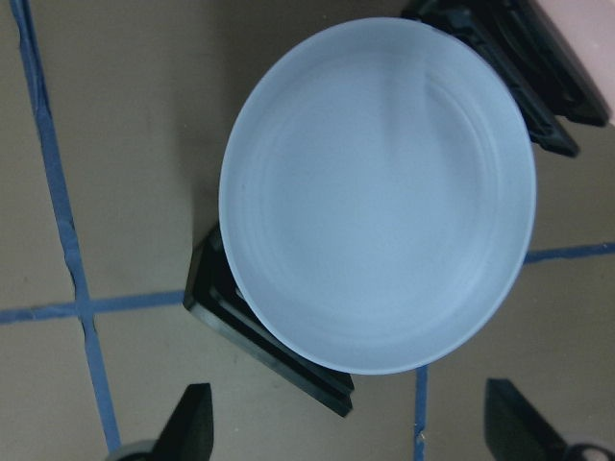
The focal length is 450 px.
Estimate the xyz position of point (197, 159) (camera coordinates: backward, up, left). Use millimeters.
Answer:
(-259, 42, 65)

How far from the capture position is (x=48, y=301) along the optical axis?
26.4 cm

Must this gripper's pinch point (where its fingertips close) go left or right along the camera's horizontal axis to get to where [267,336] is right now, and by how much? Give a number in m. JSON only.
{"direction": "left", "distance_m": 0.037}

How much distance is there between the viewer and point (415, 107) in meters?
0.259

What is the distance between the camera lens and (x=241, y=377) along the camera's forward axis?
0.966 feet

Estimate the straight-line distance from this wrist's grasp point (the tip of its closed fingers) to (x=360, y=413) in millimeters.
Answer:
183

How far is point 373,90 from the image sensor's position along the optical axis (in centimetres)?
25.3

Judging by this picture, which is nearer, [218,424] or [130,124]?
[130,124]

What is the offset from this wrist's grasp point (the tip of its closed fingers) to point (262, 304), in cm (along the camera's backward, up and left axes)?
(-8.7, 1.7, 3.9)

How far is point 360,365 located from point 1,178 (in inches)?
8.98

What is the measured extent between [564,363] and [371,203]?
0.227 metres

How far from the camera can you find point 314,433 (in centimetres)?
32.1

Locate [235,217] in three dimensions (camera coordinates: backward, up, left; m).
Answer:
(-0.249, 0.008, 0.041)

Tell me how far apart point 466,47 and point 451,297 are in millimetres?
149

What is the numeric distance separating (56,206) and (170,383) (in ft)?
0.427

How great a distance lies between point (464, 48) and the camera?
0.784 feet

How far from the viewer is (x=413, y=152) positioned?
268 millimetres

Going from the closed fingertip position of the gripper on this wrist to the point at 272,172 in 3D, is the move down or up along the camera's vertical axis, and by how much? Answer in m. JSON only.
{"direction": "up", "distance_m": 0.091}

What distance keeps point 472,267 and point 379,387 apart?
111 mm

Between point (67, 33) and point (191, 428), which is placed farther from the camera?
point (67, 33)

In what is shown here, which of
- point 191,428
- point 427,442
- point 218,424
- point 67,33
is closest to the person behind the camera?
point 191,428

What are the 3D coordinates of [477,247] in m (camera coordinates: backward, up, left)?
(-0.284, -0.010, -0.106)

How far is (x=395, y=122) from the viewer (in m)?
0.260

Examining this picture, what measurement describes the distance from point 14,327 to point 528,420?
0.275 metres

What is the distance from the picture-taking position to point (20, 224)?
0.251 m

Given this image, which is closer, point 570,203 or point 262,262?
point 262,262

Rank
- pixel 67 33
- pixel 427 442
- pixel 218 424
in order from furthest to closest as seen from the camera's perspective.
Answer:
pixel 427 442, pixel 218 424, pixel 67 33
